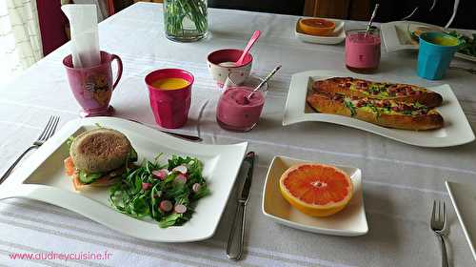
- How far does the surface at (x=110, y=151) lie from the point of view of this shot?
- approximately 909 millimetres
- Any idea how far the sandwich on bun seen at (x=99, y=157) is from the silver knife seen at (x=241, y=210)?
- approximately 215 millimetres
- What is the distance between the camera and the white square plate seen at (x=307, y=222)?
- approximately 868 millimetres
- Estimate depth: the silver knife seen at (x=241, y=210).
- approximately 886 millimetres
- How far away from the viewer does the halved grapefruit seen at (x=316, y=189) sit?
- approximately 879 millimetres
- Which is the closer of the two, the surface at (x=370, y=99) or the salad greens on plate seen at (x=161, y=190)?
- the salad greens on plate seen at (x=161, y=190)
